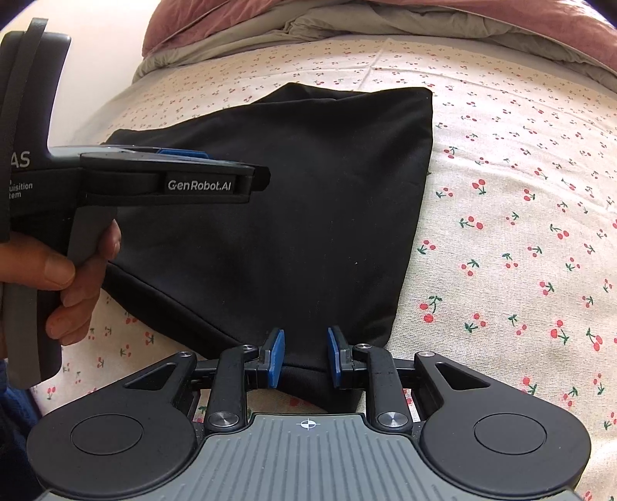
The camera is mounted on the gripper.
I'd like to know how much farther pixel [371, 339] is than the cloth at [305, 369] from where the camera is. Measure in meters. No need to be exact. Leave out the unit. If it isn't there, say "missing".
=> 0.02
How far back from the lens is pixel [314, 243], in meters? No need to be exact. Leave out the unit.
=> 0.18
